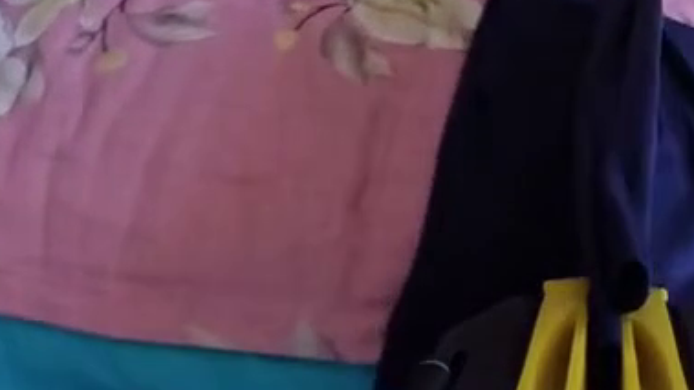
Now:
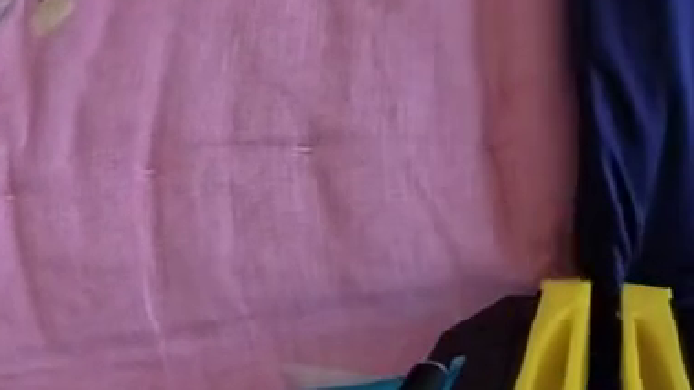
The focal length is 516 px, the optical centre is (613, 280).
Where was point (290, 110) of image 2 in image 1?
[237, 163]
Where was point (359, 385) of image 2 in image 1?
[231, 353]
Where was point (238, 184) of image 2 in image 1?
[194, 198]
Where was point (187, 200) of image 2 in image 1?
[161, 200]
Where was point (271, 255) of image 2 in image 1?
[200, 247]
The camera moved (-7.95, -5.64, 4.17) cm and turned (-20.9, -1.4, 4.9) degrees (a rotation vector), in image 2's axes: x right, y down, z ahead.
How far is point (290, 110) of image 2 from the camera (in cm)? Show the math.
In image 1: (237, 163)
Lens distortion: too large to triangulate
Depth: about 12.9 cm
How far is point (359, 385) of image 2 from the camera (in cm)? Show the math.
In image 1: (231, 353)
Lens distortion: too large to triangulate
Depth: about 14.8 cm
